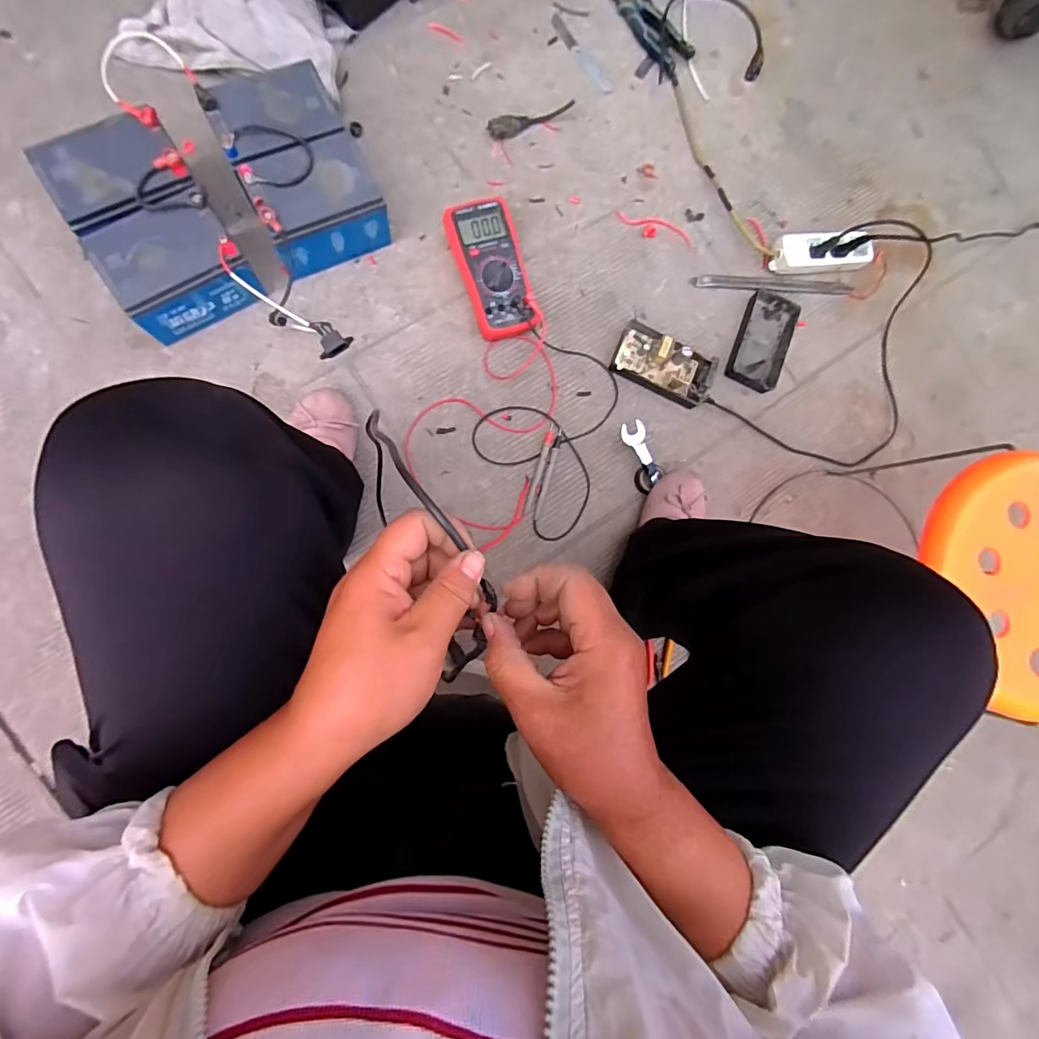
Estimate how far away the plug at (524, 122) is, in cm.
77.3
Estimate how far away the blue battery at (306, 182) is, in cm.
66.6
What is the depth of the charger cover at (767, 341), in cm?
80.1
